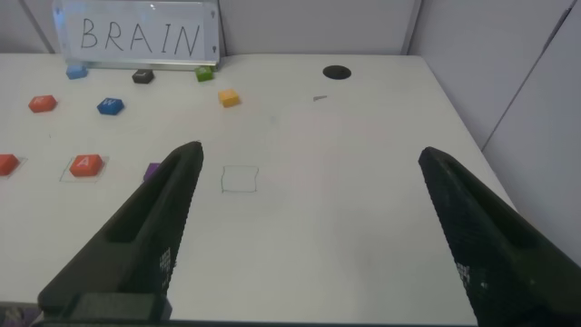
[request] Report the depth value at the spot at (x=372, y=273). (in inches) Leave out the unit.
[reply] 12.4
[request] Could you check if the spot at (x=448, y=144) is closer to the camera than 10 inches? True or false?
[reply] False
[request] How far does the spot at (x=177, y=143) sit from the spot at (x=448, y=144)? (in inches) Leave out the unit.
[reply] 16.7
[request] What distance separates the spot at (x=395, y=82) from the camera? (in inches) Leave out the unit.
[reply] 23.0
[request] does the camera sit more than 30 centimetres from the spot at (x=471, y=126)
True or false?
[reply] True
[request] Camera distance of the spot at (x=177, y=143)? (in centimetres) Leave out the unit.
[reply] 46.1
